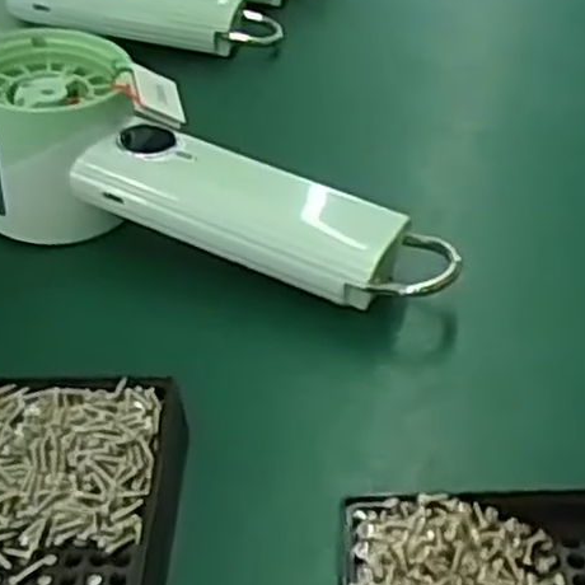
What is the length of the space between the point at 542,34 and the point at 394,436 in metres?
0.307

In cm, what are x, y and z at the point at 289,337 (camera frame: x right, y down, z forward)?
(-0.1, 1.6, 33.0)

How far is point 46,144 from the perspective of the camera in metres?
0.343

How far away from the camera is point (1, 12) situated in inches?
19.68

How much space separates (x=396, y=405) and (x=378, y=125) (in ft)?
0.634

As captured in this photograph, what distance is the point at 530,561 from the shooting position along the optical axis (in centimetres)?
23.1

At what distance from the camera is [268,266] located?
331 millimetres

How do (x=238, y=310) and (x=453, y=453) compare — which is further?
(x=238, y=310)

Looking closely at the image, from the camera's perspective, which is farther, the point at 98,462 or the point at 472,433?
the point at 472,433

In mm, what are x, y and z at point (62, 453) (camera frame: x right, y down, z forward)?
(-61, 43, 257)

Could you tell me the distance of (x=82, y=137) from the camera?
1.136ft

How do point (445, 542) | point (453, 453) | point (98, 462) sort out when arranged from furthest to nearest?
point (453, 453) > point (98, 462) > point (445, 542)

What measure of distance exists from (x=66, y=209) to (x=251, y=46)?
0.185 meters

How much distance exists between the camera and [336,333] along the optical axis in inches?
12.93

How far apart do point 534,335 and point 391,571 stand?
129 millimetres

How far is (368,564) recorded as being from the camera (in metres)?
0.219

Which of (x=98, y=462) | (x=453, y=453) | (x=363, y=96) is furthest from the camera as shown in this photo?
(x=363, y=96)

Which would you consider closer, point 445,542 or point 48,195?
point 445,542

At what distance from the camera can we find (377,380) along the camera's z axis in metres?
0.308

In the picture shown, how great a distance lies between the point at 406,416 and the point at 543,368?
49 mm

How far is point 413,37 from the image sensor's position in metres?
0.513

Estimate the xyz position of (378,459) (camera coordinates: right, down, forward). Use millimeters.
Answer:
(25, 49, 278)

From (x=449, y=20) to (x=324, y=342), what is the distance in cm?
28.0
